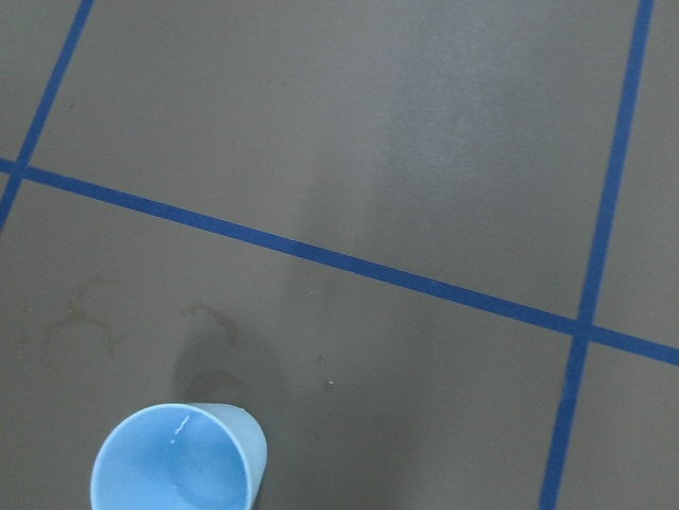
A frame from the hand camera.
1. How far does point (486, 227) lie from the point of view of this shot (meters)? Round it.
0.30
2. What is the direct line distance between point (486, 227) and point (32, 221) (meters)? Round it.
0.30
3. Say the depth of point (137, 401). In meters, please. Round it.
0.29
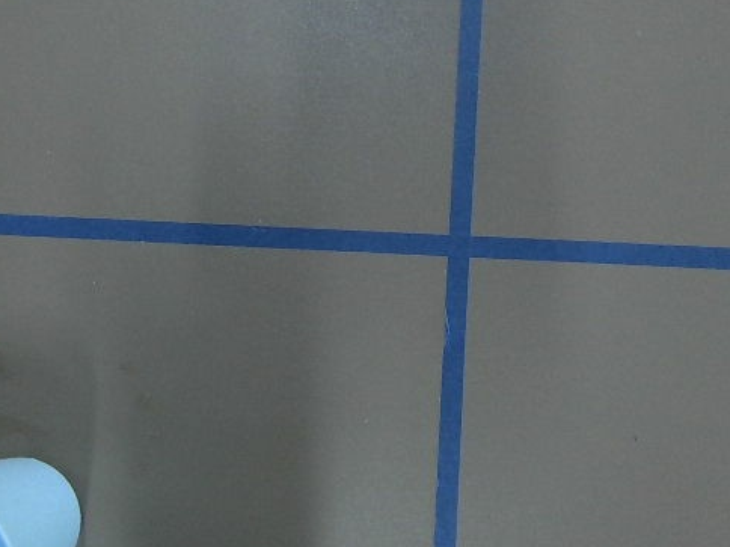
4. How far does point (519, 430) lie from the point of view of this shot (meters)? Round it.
0.32
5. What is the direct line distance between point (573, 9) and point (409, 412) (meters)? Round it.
0.20
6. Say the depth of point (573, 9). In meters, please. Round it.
0.33
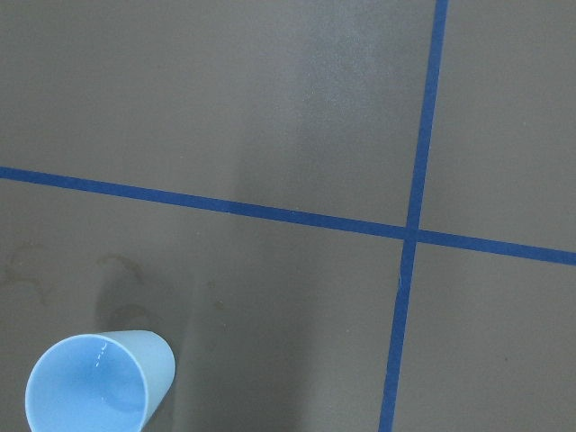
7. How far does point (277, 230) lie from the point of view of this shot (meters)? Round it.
0.34
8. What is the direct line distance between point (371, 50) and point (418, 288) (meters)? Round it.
0.20
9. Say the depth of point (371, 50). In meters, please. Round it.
0.35
